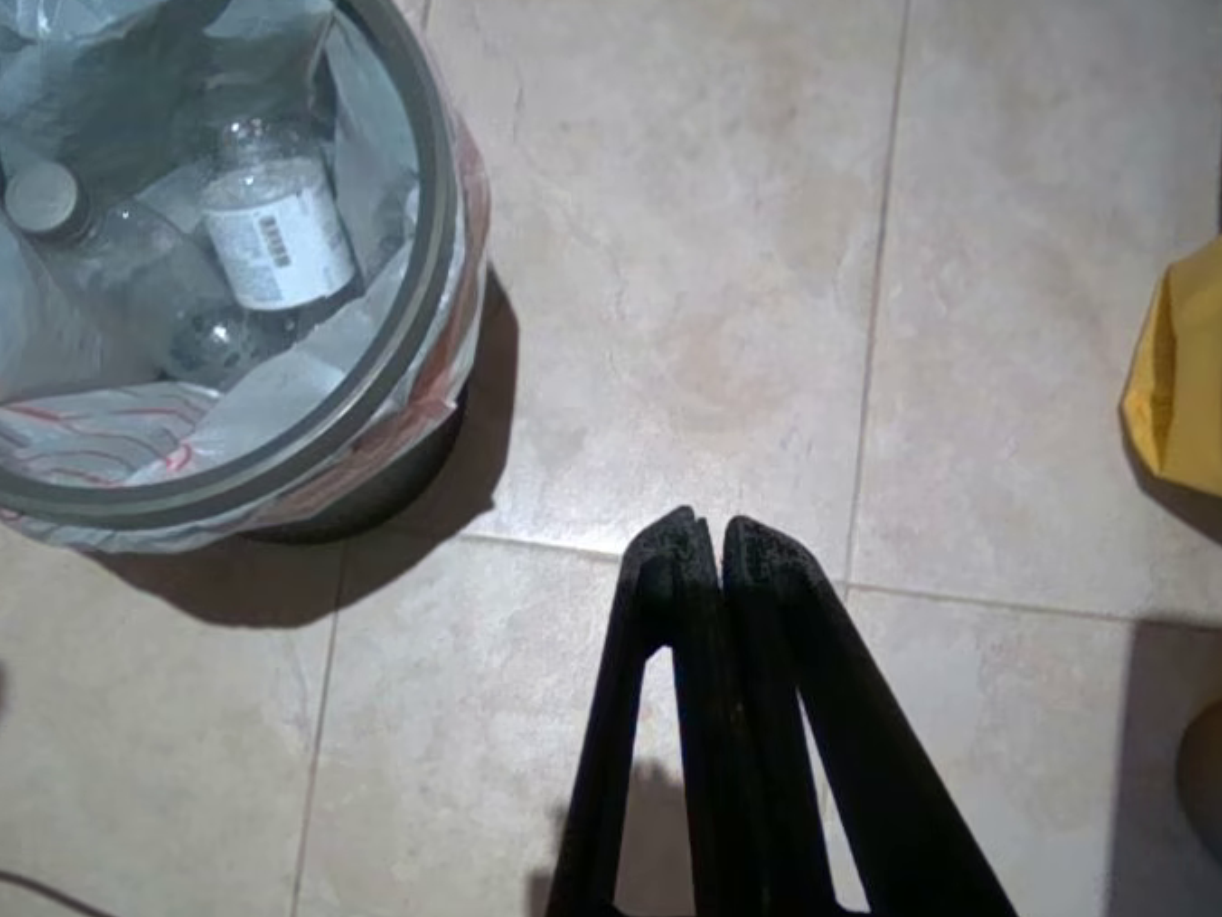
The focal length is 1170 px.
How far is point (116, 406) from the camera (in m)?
0.50
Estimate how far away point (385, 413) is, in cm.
45.9
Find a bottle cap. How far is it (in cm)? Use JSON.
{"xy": [46, 194], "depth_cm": 49.3}
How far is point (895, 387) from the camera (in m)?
0.71
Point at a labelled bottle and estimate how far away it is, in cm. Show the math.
Position in the image: (127, 263)
Opposite edges: (92, 316), (178, 230)
Apparent span = √((178 − 92)² + (316 − 230)²) = 122 px
Physical span ≈ 6.0 cm
Distance from the camera = focal length × physical span / apparent span = 1170 × 6.0 / 122 = 57.5 cm
